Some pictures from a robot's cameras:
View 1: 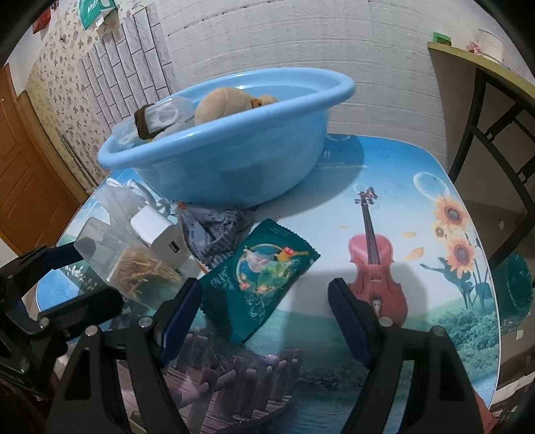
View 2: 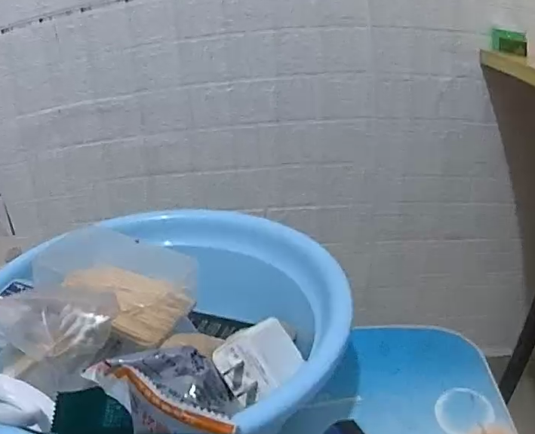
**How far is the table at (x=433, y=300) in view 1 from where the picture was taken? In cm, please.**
9.9 centimetres

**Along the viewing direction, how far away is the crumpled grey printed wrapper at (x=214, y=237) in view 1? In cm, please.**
14.2 centimetres

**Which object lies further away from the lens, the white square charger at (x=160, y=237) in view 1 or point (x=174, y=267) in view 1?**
point (x=174, y=267) in view 1

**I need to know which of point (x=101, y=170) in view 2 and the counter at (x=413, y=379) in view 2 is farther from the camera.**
point (x=101, y=170) in view 2

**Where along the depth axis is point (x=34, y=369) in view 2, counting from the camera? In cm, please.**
21.4 centimetres

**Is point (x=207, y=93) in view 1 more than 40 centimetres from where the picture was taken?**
no

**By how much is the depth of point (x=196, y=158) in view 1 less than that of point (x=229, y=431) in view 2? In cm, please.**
5.7 centimetres

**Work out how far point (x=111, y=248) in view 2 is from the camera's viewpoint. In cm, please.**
27.2 centimetres

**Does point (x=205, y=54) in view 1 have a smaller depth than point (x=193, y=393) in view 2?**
no

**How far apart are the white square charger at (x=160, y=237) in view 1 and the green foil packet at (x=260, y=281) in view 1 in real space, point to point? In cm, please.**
7.4 centimetres

